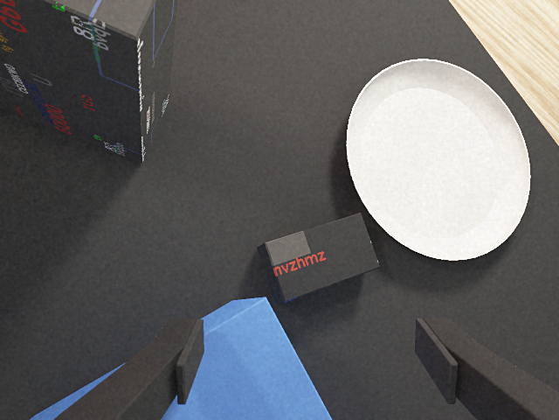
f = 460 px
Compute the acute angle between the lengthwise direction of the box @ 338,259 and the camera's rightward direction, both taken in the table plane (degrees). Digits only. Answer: 19
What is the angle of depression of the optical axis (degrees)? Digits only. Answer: 71
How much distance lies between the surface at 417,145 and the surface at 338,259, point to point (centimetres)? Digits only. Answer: 10
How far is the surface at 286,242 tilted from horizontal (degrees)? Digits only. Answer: 1
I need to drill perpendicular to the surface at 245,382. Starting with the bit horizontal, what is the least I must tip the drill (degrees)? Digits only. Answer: 90
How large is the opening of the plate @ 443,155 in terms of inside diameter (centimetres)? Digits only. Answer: 13
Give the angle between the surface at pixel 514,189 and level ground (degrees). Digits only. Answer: 37
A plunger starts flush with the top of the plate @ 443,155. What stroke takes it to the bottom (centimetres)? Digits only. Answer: 1
